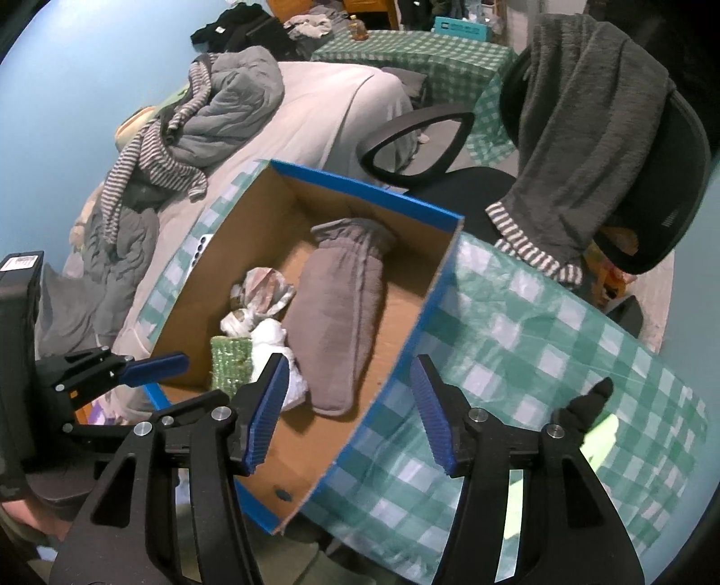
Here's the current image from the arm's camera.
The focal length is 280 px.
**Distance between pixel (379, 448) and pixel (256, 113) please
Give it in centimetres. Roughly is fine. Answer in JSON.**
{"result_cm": 109}

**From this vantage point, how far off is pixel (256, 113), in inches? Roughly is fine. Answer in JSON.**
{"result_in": 33}

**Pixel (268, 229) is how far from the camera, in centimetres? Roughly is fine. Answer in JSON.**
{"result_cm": 34}

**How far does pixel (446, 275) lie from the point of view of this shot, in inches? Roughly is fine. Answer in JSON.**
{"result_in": 9}

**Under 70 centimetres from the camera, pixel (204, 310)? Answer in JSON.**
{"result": true}

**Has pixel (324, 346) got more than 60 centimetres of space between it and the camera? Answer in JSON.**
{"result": false}

